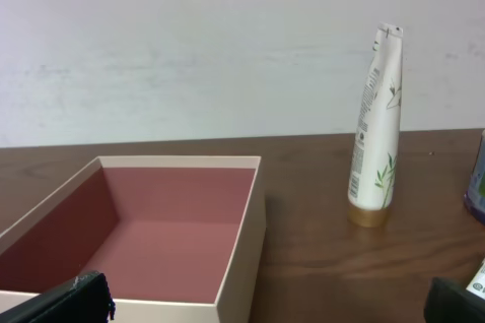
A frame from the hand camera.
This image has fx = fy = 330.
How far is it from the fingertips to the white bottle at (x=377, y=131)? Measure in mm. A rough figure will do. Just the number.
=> 262
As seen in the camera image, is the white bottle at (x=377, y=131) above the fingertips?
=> yes
